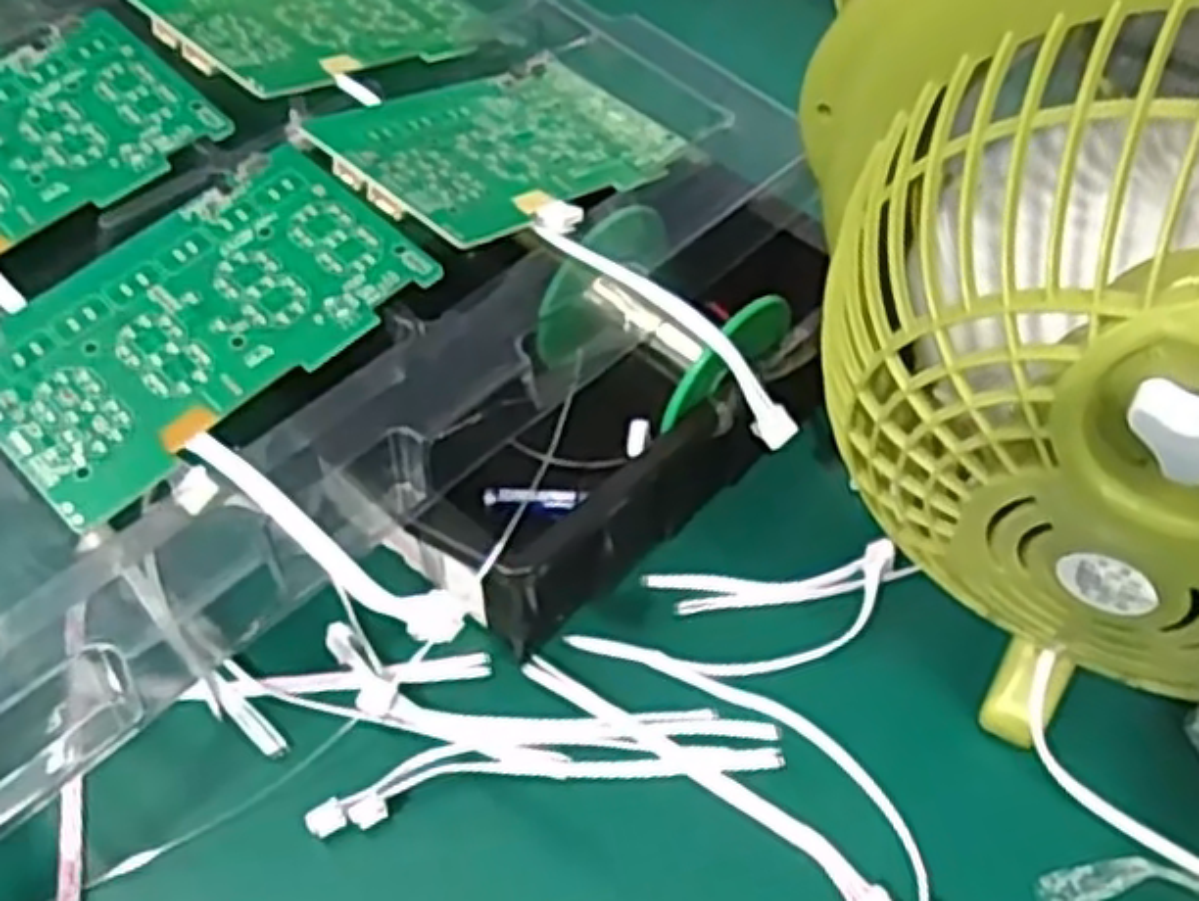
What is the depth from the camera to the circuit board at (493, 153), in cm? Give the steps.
Opposite edges: (302, 122), (684, 149)
Physical size parallel to the image plane ≈ 13.7 cm
Size in pixels = √((684 - 302)² + (149 - 122)²) = 383 px
Focal length ≈ 1220 px
Distance = focal length × physical size / size in pixels = 1220 × 13.7 / 383 = 43.6 cm
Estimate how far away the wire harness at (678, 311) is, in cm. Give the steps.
Opposite edges: (542, 204), (795, 435)
Physical size parallel to the image plane ≈ 11.1 cm
Size in pixels = √((795 - 542)² + (435 - 204)²) = 343 px
Distance = focal length × physical size / size in pixels = 1220 × 11.1 / 343 = 39.5 cm
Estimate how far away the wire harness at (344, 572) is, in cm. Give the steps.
Opposite edges: (185, 447), (462, 630)
Physical size parallel to the image plane ≈ 8.7 cm
Size in pixels = √((462 - 185)² + (630 - 447)²) = 332 px
Distance = focal length × physical size / size in pixels = 1220 × 8.7 / 332 = 32.0 cm
